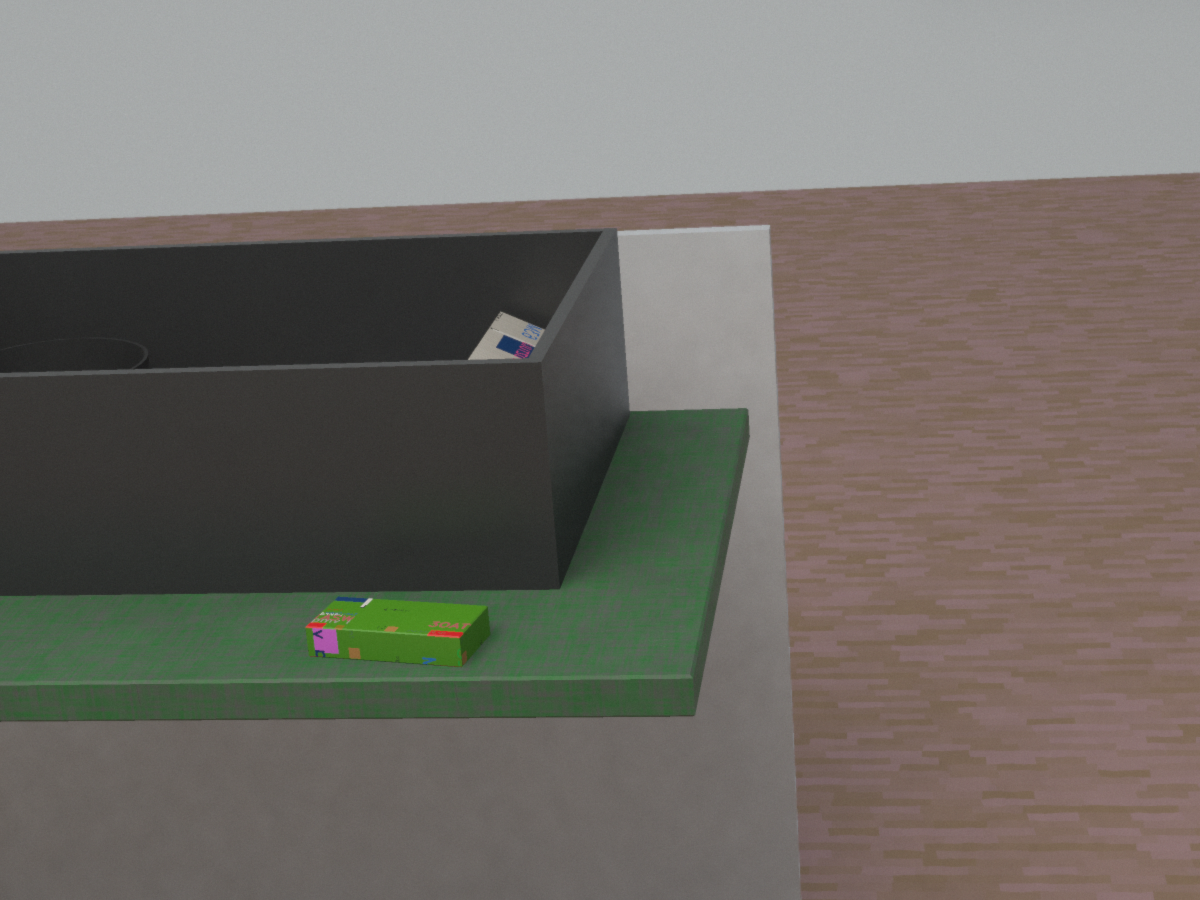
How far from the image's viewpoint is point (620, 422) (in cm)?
187.4

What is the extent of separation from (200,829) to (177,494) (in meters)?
0.943

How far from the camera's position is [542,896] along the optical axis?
239.6 cm

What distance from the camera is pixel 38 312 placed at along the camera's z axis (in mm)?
1968

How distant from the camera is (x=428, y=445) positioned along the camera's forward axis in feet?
5.043

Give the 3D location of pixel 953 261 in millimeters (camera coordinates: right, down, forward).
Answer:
(852, -454, 5253)

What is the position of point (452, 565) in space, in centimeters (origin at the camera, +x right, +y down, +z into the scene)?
(-10.6, 8.3, 156.5)

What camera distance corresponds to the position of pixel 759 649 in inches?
89.21

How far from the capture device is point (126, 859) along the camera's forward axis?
8.036 ft

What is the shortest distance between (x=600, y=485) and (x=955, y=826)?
1.085m

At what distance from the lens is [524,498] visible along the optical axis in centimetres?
154.0

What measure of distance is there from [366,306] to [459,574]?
16.92 inches

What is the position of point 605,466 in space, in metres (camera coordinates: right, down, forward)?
(0.004, 0.014, 1.785)

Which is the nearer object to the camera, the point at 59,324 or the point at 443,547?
the point at 443,547

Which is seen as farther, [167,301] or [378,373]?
[167,301]

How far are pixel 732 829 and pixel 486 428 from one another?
942 mm

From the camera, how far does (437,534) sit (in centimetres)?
155.9

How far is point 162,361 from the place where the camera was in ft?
6.454

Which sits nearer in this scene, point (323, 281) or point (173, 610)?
point (173, 610)

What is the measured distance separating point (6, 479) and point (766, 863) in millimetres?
1061

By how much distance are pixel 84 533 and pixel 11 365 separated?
38.2cm
